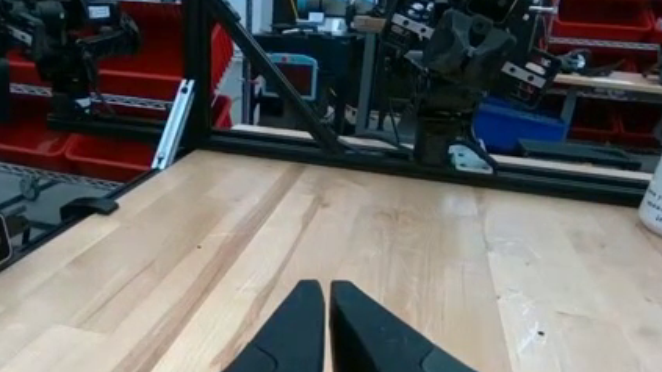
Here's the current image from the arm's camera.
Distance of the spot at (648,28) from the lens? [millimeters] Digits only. 3438
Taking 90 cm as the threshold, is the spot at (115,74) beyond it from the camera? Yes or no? yes
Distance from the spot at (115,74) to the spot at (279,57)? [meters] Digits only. 1.167
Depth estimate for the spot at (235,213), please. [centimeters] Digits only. 57.6
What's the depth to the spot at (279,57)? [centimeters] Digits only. 278.2
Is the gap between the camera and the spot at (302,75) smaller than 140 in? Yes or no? yes
